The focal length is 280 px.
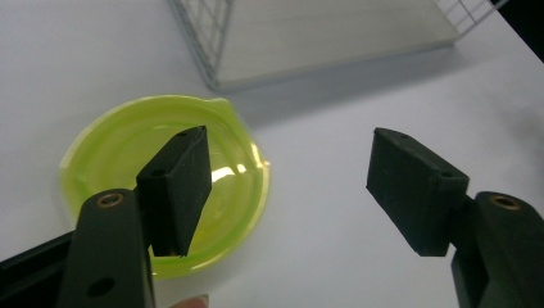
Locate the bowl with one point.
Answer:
(121, 148)

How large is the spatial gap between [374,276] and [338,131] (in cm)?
13.7

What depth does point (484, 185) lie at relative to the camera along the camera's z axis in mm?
325

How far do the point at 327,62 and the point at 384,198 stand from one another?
229 millimetres

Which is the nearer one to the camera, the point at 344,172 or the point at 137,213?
the point at 137,213

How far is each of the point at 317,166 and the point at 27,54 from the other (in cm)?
25.3

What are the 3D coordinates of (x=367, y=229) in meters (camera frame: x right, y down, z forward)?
(0.086, 0.067, 0.249)

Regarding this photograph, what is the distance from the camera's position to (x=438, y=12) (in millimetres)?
417

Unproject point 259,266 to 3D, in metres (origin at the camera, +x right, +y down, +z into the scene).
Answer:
(-0.009, 0.083, 0.206)

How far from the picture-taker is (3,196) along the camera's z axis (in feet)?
0.577

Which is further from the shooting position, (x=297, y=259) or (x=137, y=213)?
(x=297, y=259)

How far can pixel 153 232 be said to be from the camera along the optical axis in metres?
0.079

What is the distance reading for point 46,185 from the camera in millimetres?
186

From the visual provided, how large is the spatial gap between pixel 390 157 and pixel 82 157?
0.520ft

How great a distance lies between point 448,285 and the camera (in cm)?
25.4

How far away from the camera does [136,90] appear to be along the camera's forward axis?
0.767 ft

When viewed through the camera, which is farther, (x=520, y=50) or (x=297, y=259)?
(x=520, y=50)

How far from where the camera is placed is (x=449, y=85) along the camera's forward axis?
38.0cm
